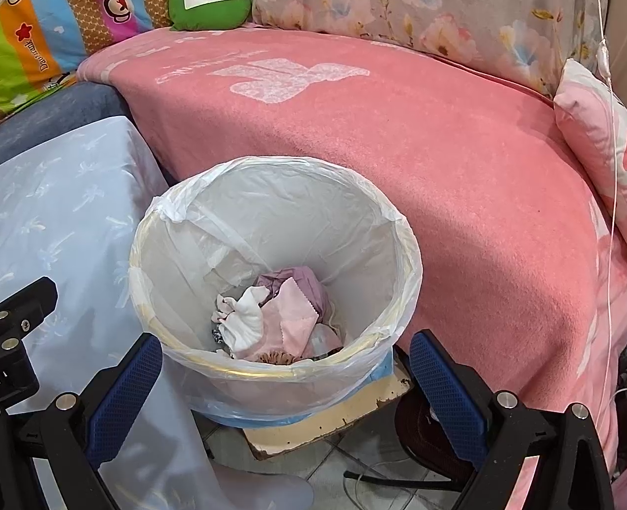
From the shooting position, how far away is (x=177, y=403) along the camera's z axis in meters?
0.176

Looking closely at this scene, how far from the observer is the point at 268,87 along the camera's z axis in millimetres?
422

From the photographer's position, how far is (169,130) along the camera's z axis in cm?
51.5

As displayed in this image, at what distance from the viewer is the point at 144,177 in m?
0.416

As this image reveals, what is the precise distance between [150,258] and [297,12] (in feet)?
3.629

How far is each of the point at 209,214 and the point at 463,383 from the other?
1.004 feet

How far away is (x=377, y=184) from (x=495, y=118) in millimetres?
326

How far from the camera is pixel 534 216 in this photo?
271mm

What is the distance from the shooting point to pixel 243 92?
1.329ft

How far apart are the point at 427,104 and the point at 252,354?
0.454 meters

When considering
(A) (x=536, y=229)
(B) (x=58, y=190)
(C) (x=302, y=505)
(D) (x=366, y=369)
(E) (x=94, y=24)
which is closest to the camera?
(D) (x=366, y=369)

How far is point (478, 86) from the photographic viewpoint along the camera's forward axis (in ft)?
1.815

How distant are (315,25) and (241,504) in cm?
123.8

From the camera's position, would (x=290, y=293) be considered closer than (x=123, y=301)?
No

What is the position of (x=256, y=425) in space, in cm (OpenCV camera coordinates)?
(-4.9, 15.8, 25.0)

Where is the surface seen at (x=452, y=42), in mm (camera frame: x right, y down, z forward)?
(407, -590, 647)

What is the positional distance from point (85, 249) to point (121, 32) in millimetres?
1126

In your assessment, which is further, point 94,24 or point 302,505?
point 94,24

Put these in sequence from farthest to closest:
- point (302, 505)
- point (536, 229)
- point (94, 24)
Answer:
point (94, 24)
point (536, 229)
point (302, 505)

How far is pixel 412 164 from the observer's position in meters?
0.304

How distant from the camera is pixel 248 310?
352 millimetres

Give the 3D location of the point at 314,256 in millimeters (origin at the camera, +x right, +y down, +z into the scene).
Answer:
(1, 2, 408)

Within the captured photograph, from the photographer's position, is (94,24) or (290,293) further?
(94,24)
